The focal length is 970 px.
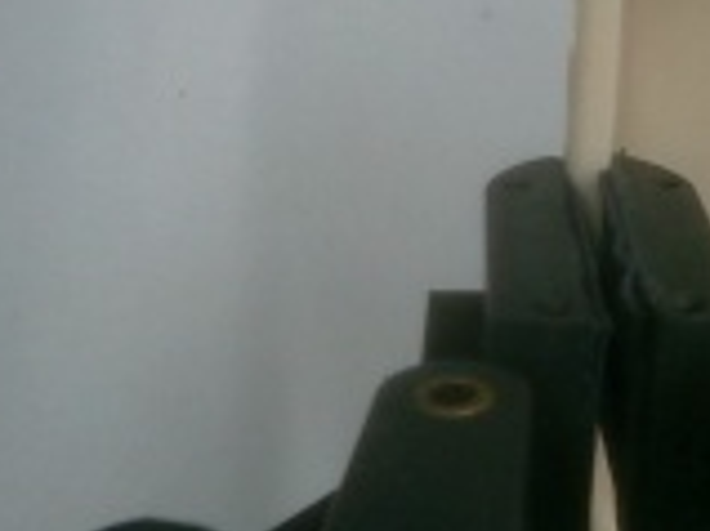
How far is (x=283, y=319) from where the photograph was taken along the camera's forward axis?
18.3cm

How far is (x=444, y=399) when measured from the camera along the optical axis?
69mm

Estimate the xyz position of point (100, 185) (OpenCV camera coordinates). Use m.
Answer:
(-0.046, -0.015, 0.187)

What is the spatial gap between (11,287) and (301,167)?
55 mm

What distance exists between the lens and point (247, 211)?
0.188m

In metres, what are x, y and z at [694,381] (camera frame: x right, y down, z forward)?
(0.025, 0.008, 0.068)

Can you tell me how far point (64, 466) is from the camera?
0.173 metres

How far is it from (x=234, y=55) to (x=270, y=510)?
87 millimetres

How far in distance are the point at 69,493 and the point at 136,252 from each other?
4.2cm

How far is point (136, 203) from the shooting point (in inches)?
7.35

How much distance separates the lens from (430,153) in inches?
7.68

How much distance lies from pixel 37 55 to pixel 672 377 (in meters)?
0.156

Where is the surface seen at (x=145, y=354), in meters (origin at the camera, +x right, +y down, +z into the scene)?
(-0.036, 0.015, 0.179)

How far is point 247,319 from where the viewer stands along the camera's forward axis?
18.2 cm

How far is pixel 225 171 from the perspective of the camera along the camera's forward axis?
190 millimetres

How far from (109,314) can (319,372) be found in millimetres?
38

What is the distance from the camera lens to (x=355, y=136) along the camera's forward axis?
0.638ft
